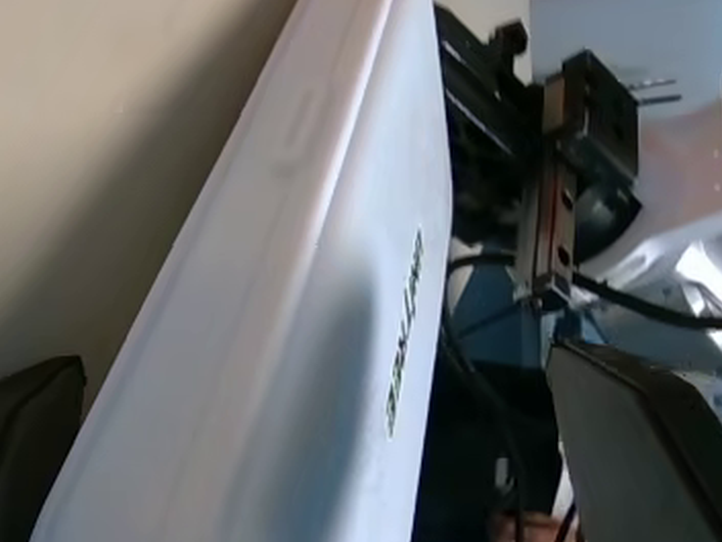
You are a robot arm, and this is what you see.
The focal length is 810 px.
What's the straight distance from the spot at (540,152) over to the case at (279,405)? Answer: Looks like 19.3 cm.
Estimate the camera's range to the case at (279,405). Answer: The camera is 9.7 cm from the case at (279,405).
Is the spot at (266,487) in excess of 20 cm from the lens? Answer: No.
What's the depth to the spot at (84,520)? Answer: Approximately 8.4 cm.
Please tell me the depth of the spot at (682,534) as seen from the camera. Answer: I'd estimate 8.5 cm.
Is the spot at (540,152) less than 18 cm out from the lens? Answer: No.
